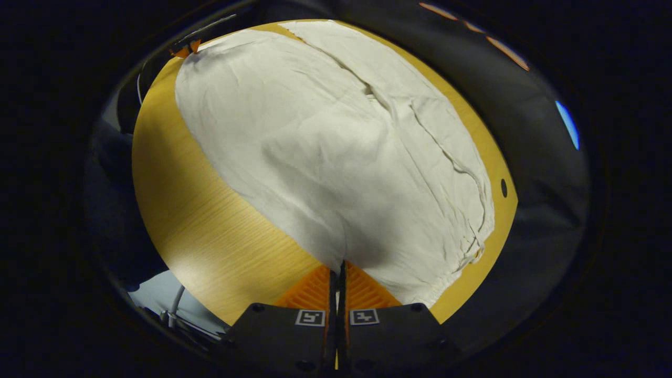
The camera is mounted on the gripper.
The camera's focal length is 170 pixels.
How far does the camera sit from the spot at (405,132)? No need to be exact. roughly 176 millimetres
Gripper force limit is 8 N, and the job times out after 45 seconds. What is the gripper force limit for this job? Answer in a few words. 8 N
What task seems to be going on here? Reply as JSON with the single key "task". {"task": "spreading out or folding a white piece of fabric"}
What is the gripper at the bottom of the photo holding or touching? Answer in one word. Cloth
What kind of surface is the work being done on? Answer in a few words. A light wooden tabletop
